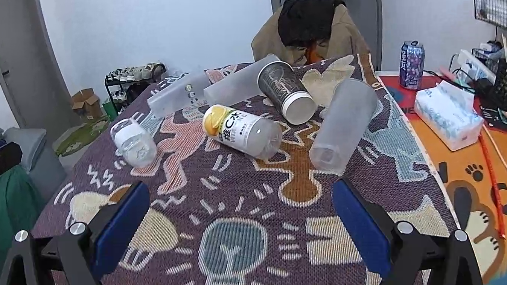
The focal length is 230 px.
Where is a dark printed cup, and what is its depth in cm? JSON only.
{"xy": [278, 81], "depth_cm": 44.5}
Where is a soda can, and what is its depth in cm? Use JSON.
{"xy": [412, 52], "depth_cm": 41.9}
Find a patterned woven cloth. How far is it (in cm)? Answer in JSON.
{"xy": [241, 250], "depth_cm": 23.4}
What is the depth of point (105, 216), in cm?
7.7
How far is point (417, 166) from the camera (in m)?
0.268
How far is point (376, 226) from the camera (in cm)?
6.9
